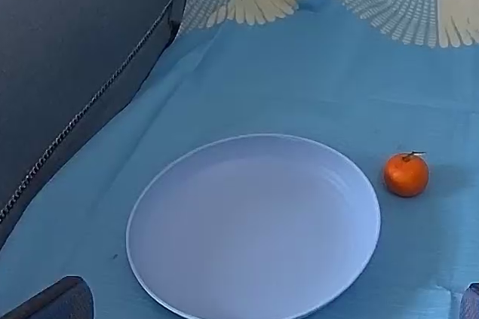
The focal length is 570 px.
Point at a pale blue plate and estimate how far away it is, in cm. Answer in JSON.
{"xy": [170, 219], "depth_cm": 45.7}
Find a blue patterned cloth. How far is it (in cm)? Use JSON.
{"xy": [360, 99], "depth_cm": 56.3}
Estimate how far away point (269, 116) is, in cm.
55.9
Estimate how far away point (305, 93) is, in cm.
57.9
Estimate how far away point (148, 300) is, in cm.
40.9
